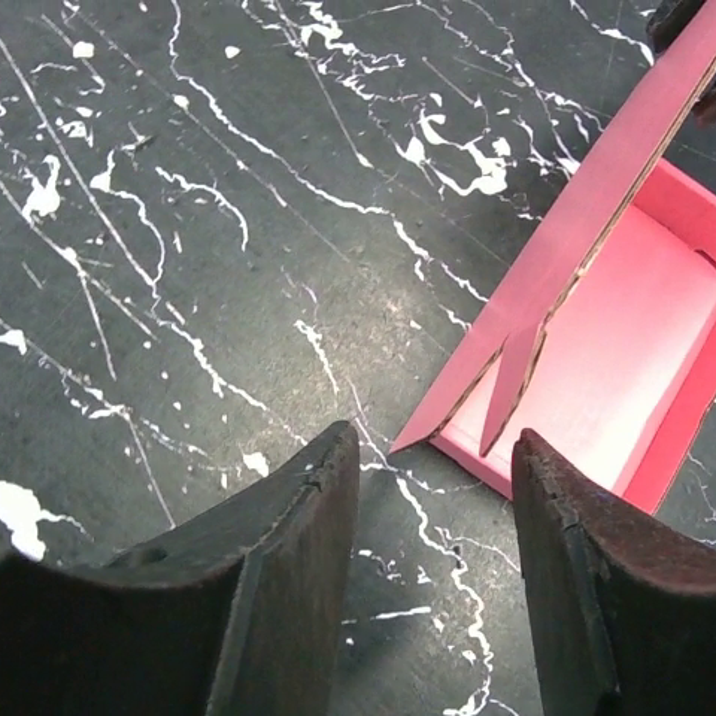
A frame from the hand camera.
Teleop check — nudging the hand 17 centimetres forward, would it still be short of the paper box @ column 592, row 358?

No

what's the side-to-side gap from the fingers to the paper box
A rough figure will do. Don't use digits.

Six centimetres right

